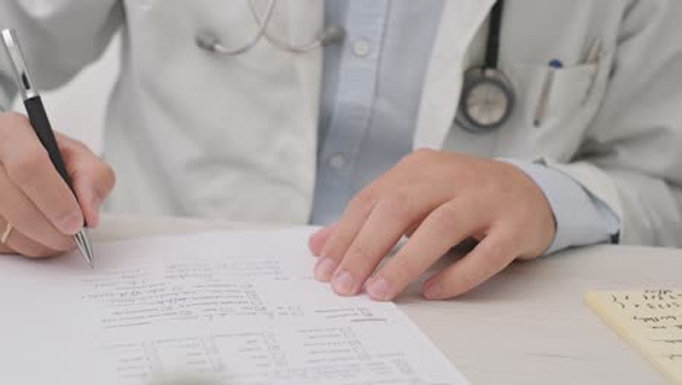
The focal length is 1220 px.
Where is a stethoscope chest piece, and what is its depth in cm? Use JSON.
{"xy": [485, 99], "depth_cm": 91.6}
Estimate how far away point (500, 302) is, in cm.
69.4
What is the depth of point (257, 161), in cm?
94.0
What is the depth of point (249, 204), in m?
0.949
